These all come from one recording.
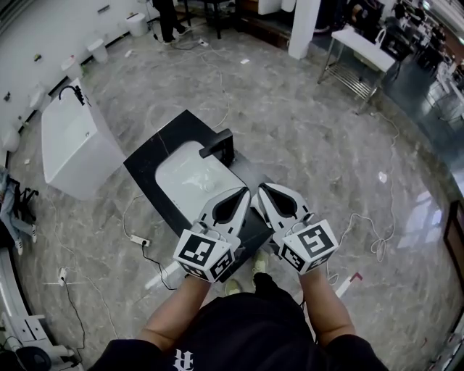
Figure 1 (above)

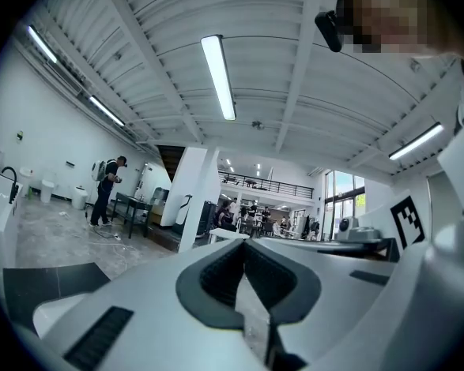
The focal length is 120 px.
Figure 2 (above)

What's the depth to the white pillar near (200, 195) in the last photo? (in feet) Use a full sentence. The photo places the white pillar near (200, 195) in the last photo at a depth of 8.4 ft.
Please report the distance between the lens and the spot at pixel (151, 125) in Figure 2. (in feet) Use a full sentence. The spot at pixel (151, 125) in Figure 2 is at a depth of 9.4 ft.
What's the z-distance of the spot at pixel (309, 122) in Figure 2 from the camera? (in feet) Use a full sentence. The spot at pixel (309, 122) in Figure 2 appears at a camera distance of 5.3 ft.
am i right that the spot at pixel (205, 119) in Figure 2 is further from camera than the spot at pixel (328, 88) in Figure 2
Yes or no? Yes
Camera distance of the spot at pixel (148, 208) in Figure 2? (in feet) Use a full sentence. The depth of the spot at pixel (148, 208) in Figure 2 is 8.4 ft.
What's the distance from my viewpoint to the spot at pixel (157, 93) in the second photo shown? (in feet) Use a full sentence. The range from the camera to the spot at pixel (157, 93) in the second photo shown is 5.6 ft.
